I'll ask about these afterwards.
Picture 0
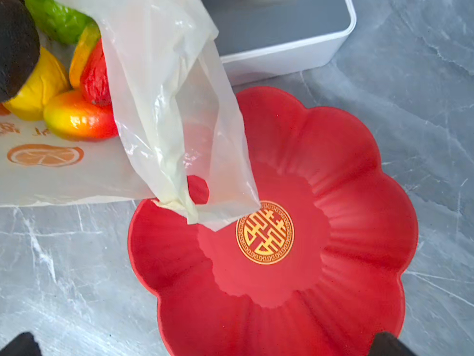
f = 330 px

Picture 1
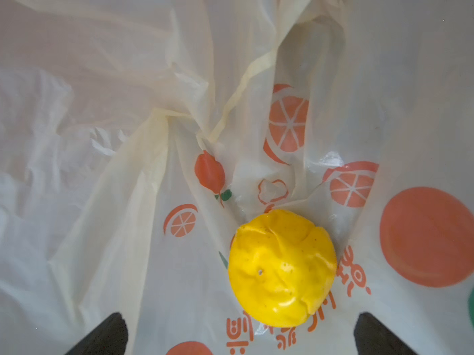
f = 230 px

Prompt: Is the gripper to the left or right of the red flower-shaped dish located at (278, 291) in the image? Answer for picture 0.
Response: left

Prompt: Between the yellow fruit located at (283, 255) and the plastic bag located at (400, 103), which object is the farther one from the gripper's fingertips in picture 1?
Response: plastic bag

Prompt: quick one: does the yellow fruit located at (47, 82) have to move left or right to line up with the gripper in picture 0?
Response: right

